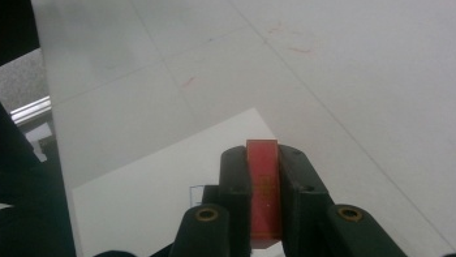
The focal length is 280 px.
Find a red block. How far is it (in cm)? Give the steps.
Position in the image: (261, 149)
Opposite edges: (262, 139), (266, 247)
Apparent size = sqrt((266 - 262)^2 + (247 - 139)^2) = 108 px
True size: about 3.9 cm
Depth = focal length * true size / apparent size = 280 * 3.9 / 108 = 10.1 cm
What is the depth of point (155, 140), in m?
0.217
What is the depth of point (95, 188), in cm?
20.0
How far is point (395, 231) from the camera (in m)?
0.165
